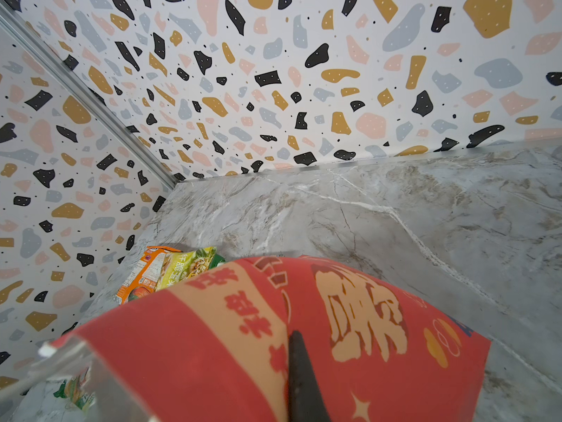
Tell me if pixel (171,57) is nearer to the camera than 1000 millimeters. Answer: yes
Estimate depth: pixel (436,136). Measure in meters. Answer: ~0.433 meters
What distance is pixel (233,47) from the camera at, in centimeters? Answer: ~44.4 centimeters
